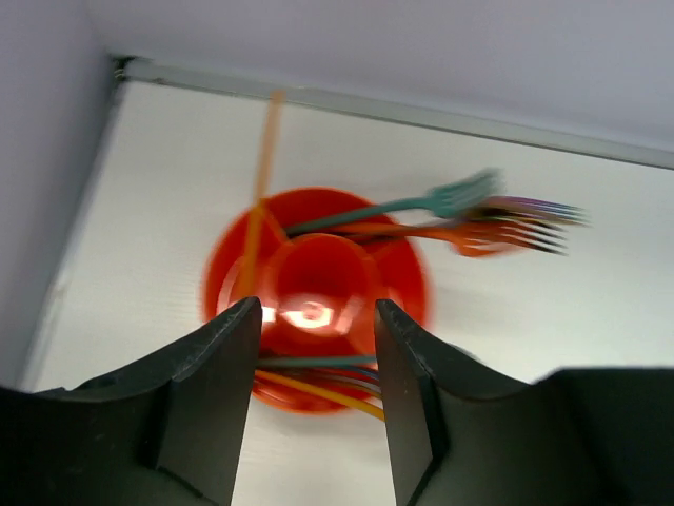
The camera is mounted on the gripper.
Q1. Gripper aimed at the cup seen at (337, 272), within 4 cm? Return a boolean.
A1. false

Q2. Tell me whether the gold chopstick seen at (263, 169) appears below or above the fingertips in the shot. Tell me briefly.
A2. The gold chopstick seen at (263, 169) appears above the fingertips in the shot.

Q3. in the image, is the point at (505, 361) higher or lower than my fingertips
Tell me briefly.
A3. The point at (505, 361) is lower in the image.

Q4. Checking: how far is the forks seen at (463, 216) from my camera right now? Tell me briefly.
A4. Estimated at 23.9 cm.

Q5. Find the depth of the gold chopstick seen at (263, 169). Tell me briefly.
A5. Roughly 39.0 cm from the viewpoint.

